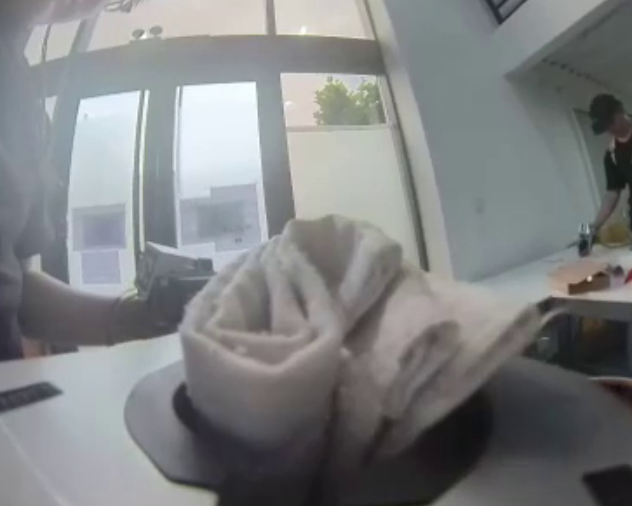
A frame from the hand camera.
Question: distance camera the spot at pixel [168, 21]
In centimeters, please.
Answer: I'd estimate 146.2 cm.

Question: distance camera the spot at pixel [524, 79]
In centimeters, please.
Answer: I'd estimate 184.1 cm.

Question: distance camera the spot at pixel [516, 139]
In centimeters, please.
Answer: I'd estimate 178.2 cm.

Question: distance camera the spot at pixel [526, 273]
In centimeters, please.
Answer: I'd estimate 151.0 cm.

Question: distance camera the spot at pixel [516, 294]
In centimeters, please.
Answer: I'd estimate 119.5 cm.

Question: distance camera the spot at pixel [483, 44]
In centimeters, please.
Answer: I'd estimate 173.7 cm.

